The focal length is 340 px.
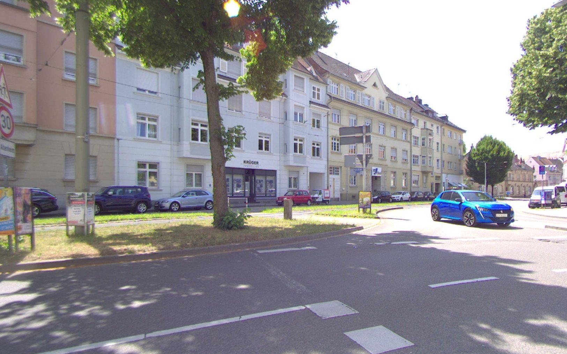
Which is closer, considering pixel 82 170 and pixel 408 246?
pixel 408 246

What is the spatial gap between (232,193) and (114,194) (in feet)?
40.7

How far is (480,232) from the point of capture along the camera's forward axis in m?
10.4

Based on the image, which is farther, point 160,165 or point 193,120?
point 193,120

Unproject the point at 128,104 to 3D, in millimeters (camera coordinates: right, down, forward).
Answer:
(-10972, -4961, 25313)

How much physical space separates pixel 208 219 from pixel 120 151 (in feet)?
49.5

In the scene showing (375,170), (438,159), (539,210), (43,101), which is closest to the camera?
(539,210)

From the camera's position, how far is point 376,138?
1937 inches

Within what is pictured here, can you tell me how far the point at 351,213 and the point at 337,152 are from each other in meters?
26.2

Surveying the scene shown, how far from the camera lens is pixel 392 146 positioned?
5270cm

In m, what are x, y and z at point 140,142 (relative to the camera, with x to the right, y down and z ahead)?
(-10.35, -2.41, 25.85)

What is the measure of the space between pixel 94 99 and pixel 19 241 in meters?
18.9

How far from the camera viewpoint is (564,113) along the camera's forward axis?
2177 centimetres

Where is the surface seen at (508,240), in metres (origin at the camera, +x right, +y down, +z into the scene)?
(6.15, 1.65, 8.96)

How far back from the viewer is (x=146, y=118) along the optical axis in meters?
26.4

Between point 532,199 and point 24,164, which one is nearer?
point 24,164

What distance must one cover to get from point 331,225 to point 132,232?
5768 millimetres

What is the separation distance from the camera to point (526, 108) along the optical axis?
2278cm

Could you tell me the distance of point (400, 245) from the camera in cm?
808

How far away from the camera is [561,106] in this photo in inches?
753

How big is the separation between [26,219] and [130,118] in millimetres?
19861

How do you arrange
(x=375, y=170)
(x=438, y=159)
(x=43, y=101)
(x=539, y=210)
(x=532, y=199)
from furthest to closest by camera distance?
(x=438, y=159) > (x=375, y=170) > (x=532, y=199) > (x=43, y=101) > (x=539, y=210)

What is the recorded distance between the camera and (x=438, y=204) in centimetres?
1545
